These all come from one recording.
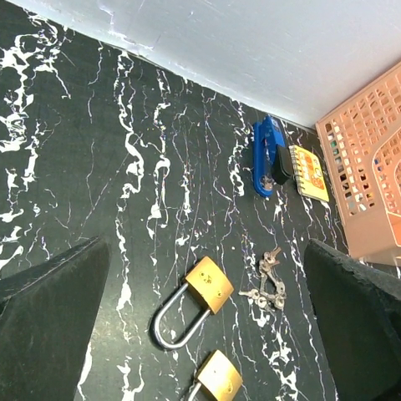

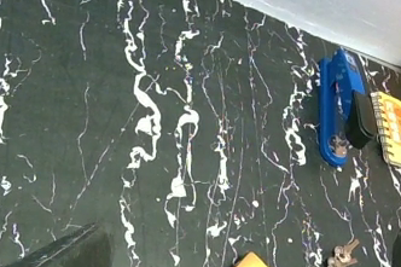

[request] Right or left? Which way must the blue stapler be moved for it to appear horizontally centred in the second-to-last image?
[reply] left
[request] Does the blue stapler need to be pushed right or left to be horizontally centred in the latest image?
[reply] left
